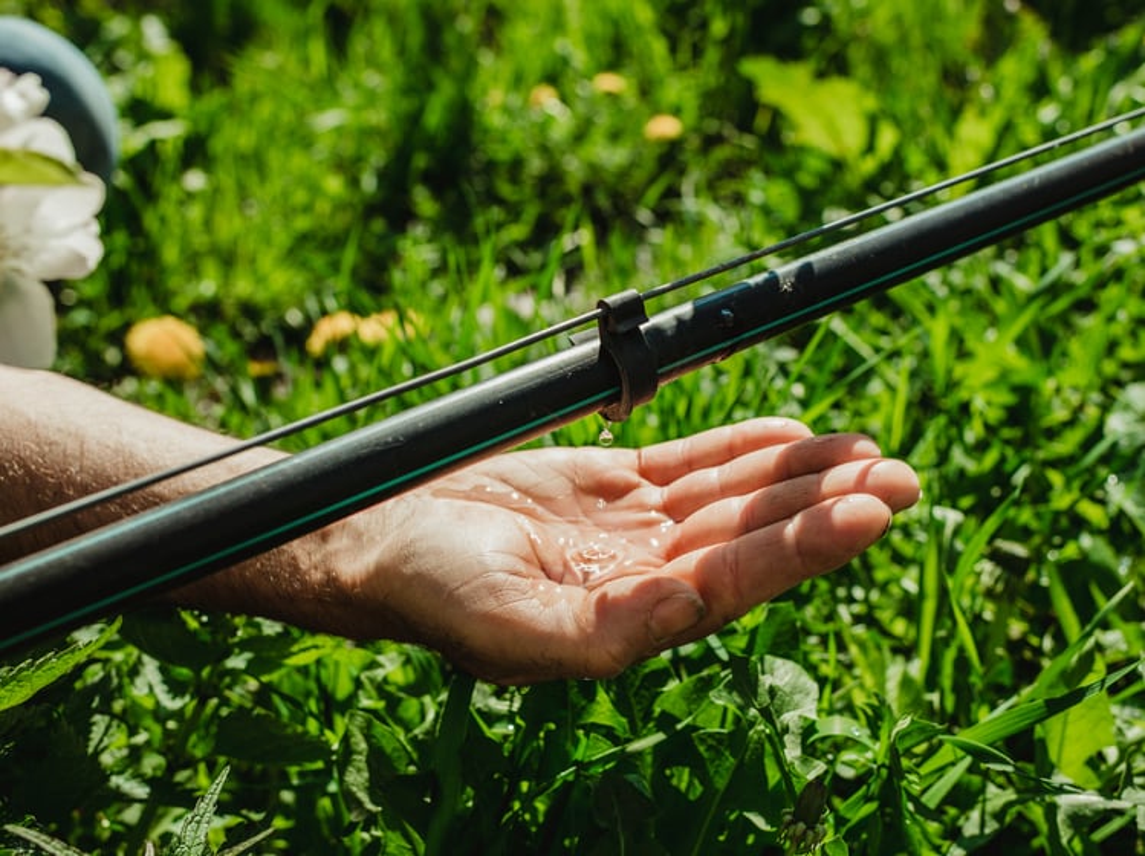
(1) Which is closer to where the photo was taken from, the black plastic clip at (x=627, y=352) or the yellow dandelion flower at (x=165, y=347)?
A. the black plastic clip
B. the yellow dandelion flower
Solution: A
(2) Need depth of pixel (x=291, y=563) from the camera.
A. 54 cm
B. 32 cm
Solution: A
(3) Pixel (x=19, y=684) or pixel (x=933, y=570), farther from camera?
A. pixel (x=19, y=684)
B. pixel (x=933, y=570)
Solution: B
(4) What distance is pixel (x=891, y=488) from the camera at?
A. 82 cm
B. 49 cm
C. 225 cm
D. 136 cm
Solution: B
